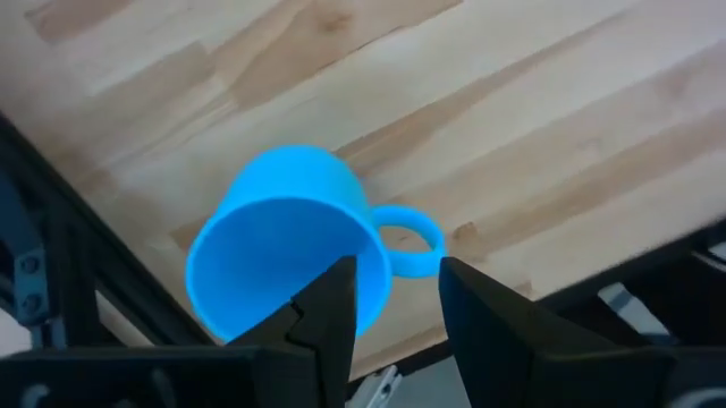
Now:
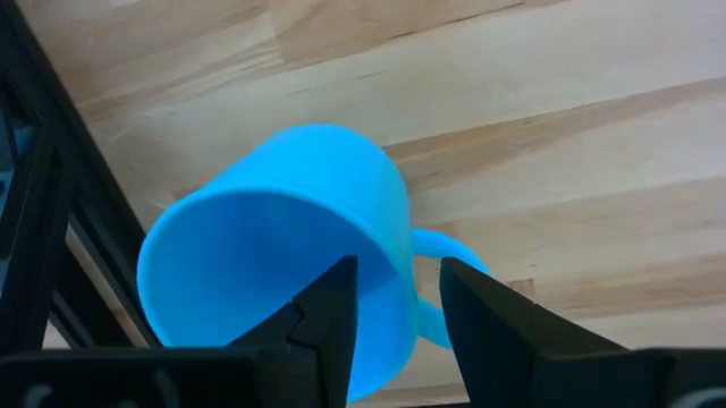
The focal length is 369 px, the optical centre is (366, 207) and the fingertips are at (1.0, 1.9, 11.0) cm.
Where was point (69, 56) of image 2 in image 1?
[58, 144]
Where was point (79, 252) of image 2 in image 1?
[105, 309]
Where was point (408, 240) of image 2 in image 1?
[372, 216]
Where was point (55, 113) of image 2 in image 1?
[58, 193]
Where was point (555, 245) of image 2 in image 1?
[480, 191]
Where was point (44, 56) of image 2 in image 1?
[34, 149]
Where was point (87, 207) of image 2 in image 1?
[103, 266]
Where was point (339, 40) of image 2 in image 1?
[279, 80]
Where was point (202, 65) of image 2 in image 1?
[172, 124]
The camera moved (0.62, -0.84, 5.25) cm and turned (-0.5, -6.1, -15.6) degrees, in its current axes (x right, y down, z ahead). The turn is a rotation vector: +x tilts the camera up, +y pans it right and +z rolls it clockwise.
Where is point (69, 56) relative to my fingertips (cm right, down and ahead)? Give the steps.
Same point in image 1: (58, 144)
Lens distortion: small
Without the rotation = (58, 144) rotated by (0.5, 6.1, 15.6) degrees = (144, 76)
Shift in x = 144 - 69 = 75 px
Pixels from centre = 144 - 366 = -222 px
Depth = (focal length * move right - pixels from centre * move ahead) / shift = (369 * 0.62 - (-222) * 5.25) / 75 = (228.78 - (-1165.5)) / 75 = 1394.28 / 75 = 18.6 cm
Right of the camera ~ -15.2 cm
Down from the camera ~ -7.8 cm
Offset = (right, down, depth) - fingertips = (-15.2, -7.8, 18.6) - (1.0, 1.9, 11.0) = (-16.2, -9.7, 7.6) cm
Would closing now pinch that exact spot? no
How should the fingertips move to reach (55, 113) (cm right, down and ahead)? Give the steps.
Same point in image 1: (58, 193)
Lens distortion: small
Without the rotation = (58, 193) rotated by (0.5, 6.1, 15.6) degrees = (133, 120)
Shift in x = 133 - 55 = 78 px
Pixels from centre = 133 - 366 = -233 px
Depth = (focal length * move right - pixels from centre * move ahead) / shift = (369 * 0.62 - (-233) * 5.25) / 78 = (228.78 - (-1223.25)) / 78 = 1452.03 / 78 = 18.6 cm
Right of the camera ~ -15.9 cm
Down from the camera ~ -4.8 cm
Offset = (right, down, depth) - fingertips = (-15.9, -4.8, 18.6) - (1.0, 1.9, 11.0) = (-16.9, -6.7, 7.6) cm
Would closing now pinch that exact spot? no
